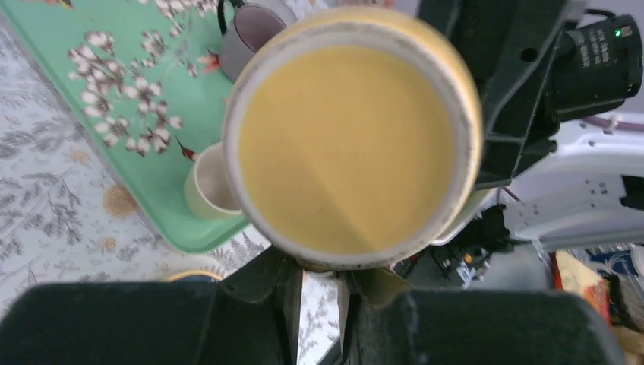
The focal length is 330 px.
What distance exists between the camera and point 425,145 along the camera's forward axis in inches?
3.07

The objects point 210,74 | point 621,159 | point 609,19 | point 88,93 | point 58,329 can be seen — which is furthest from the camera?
point 210,74

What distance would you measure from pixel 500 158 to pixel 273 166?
144 mm

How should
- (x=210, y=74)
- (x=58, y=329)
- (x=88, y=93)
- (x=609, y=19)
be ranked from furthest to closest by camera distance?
(x=210, y=74) → (x=88, y=93) → (x=609, y=19) → (x=58, y=329)

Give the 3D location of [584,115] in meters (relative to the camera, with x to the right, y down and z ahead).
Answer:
(0.196, -0.053, 0.243)

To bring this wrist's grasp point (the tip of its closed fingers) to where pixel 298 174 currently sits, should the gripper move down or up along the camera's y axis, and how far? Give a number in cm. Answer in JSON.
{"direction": "up", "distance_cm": 2.2}

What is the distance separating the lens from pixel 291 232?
0.085 metres

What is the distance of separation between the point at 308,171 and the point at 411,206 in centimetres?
2.7

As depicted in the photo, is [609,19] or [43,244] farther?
[43,244]

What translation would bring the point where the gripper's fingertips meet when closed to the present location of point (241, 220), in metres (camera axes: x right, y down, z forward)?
(-0.113, 0.029, 0.312)

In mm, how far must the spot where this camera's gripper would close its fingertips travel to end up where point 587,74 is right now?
212

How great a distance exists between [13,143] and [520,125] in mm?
475

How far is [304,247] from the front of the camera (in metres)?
0.086

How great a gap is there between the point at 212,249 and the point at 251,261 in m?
0.352

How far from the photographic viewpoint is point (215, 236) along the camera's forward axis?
1.426 feet

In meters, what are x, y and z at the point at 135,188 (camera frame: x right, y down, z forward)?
(-0.231, 0.004, 0.398)

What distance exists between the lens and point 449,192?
0.080 metres

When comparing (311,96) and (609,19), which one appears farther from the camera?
(609,19)

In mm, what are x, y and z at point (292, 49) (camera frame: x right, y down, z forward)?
(-7, -31, 74)

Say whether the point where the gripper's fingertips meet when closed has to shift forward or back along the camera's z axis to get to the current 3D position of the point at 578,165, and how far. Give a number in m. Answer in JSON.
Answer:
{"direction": "forward", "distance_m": 0.181}

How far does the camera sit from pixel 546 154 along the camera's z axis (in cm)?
29.4

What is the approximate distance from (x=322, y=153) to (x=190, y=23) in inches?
20.85

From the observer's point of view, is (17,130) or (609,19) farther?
(17,130)

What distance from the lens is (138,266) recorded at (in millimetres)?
382

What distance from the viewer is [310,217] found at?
83 millimetres

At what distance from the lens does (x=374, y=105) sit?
0.076m
